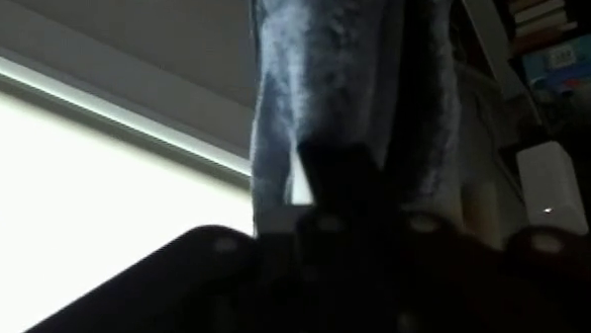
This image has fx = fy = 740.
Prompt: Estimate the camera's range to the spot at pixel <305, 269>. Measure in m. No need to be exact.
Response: 0.11 m.

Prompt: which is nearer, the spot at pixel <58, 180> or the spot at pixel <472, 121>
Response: The spot at pixel <58, 180>.

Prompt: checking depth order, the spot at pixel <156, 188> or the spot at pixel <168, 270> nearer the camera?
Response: The spot at pixel <168, 270>.

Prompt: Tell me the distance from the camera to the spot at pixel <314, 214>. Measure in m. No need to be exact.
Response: 0.13 m.

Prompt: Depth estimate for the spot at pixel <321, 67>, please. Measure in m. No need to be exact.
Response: 0.16 m.

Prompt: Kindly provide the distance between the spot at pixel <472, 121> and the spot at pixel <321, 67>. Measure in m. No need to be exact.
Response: 1.99 m.

